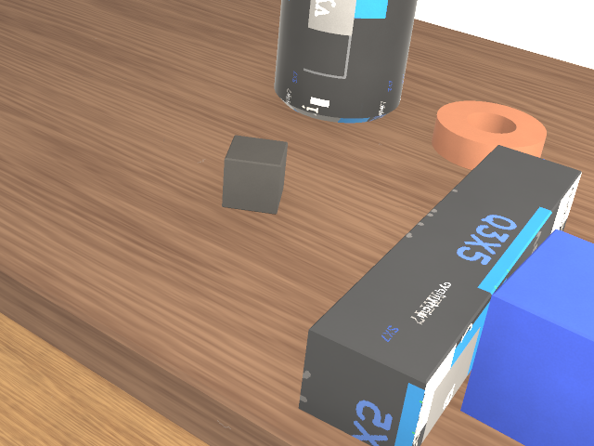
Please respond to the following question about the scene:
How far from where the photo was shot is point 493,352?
11.56 inches

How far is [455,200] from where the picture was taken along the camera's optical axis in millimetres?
377

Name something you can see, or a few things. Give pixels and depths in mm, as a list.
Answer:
- block (254,174): 417 mm

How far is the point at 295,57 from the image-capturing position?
0.52 m

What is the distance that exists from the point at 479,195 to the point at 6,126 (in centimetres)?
28.7

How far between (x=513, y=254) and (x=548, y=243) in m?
0.03

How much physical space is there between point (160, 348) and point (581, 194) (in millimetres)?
282

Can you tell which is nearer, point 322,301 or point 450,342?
point 450,342

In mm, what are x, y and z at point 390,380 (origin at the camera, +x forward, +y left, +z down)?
(275, -32, 54)

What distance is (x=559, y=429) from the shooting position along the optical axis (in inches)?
11.37

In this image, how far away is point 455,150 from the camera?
0.50m

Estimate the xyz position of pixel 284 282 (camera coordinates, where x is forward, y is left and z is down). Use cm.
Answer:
(37.7, 0.6, 2.8)

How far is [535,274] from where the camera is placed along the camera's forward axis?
297 mm

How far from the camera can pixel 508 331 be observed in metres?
0.29

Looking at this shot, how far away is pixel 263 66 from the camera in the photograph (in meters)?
0.61

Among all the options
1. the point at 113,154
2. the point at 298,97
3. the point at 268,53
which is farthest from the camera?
the point at 268,53

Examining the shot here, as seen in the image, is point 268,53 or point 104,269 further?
point 268,53

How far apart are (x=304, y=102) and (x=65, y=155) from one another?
0.526ft
